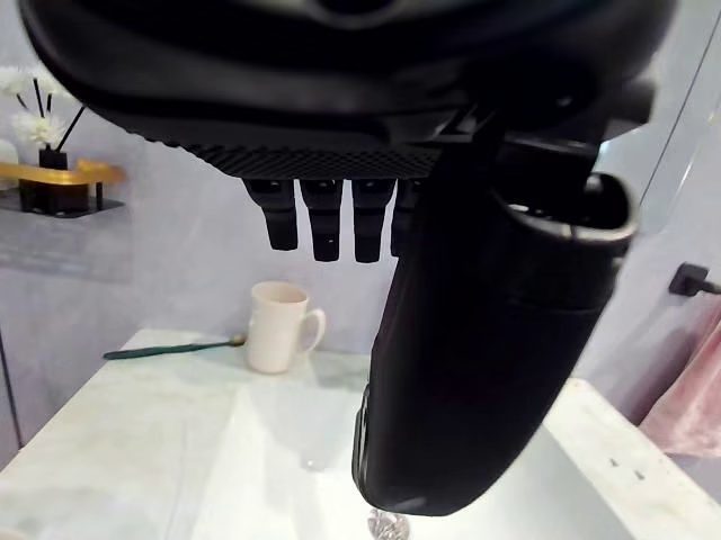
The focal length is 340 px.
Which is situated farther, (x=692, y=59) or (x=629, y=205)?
(x=692, y=59)

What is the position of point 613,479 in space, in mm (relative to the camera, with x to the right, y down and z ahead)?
(301, 249, 433)

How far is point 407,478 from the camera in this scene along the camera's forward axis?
73 millimetres

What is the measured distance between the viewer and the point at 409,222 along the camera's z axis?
0.207 ft

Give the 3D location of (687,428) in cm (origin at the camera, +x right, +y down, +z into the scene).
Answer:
(63.7, 29.4, 69.2)

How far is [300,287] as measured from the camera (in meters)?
0.532

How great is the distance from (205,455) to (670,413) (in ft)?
2.690

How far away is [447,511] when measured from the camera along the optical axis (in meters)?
0.079

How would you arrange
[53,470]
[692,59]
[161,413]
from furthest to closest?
[692,59] > [161,413] > [53,470]

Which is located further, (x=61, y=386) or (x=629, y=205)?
(x=61, y=386)

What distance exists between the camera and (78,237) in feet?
1.530

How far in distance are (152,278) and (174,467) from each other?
11.27 inches

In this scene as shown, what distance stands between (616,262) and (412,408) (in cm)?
4.1

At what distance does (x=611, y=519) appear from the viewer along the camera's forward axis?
0.379 metres

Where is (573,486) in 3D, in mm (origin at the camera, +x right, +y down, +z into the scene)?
(247, 253, 426)

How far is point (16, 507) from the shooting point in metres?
0.264

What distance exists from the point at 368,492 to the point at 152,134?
87 millimetres

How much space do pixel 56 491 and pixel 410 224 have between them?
1.322 feet

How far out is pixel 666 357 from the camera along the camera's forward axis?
2.195ft

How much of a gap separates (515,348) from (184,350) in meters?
0.528

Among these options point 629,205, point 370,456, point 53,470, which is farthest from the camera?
point 53,470

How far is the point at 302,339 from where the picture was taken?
497 mm

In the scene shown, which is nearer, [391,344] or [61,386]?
[391,344]
